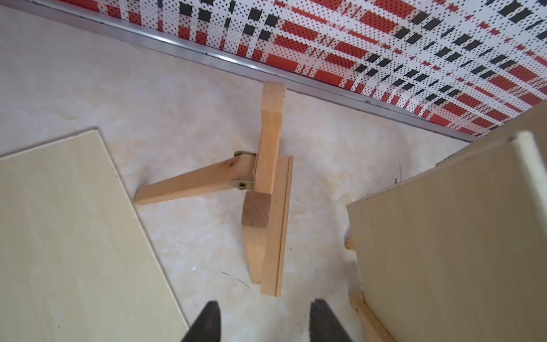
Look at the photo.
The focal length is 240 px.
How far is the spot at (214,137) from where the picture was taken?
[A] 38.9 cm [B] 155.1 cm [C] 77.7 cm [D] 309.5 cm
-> A
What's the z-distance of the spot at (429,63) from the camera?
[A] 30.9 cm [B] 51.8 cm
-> B
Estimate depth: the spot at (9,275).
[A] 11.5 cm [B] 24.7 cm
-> B
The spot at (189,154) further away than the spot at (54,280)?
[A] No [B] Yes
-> B
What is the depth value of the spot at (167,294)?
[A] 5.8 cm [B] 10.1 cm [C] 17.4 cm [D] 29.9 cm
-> D
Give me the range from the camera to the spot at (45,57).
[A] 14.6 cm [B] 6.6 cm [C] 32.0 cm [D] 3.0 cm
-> C
